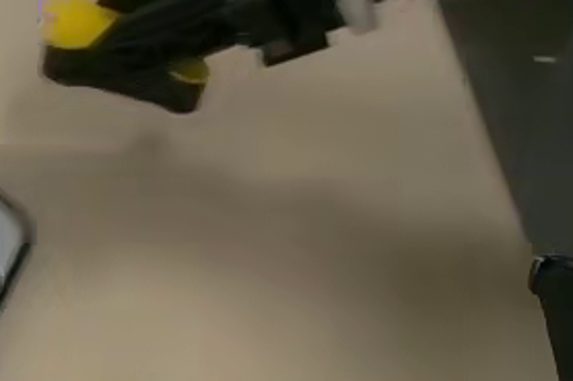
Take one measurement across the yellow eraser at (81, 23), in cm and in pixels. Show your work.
Real size ≈ 2.5 cm
Edge pixels: (46, 23), (112, 23)
Size in the image = 112 − 46 = 66 px
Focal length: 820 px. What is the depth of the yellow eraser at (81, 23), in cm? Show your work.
Distance = focal length × real size ÷ size in the image = 820 × 2.5 ÷ 66 = 31.1 cm
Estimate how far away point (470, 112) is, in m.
0.431
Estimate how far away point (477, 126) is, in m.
0.422
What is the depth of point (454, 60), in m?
0.474
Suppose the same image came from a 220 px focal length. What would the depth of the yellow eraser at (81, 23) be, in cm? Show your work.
Distance = focal length × real size ÷ size in the image = 220 × 2.5 ÷ 66 = 8.3 cm
